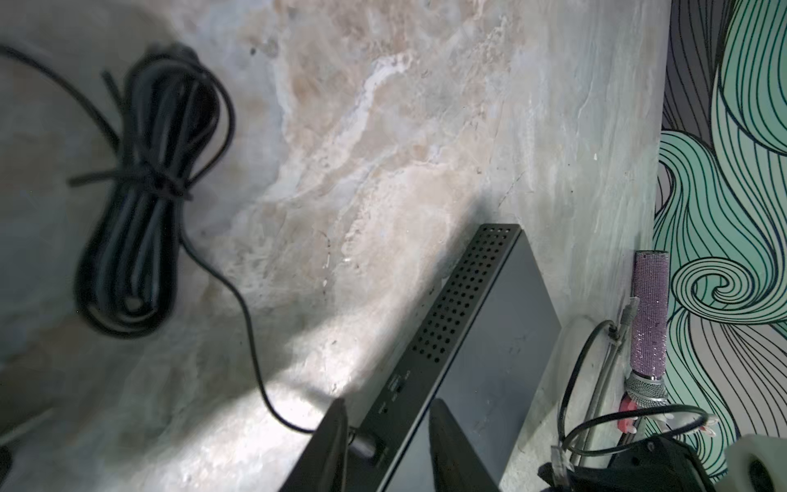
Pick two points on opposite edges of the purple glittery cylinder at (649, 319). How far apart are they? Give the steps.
Physical size ≈ 18.7 cm
Edges: (647, 376), (652, 251)
Size in pixels = √((652 − 647)² + (376 − 251)²) = 125 px
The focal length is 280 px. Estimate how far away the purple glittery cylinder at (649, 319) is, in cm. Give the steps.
Distance = focal length × physical size ÷ size in pixels = 280 × 18.7 ÷ 125 = 41.9 cm
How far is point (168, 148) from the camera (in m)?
0.070
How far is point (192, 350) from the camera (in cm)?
8.7
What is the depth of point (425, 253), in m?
0.148
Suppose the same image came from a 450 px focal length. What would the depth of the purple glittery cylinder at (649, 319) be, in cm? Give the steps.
Distance = focal length × physical size ÷ size in pixels = 450 × 18.7 ÷ 125 = 67.3 cm
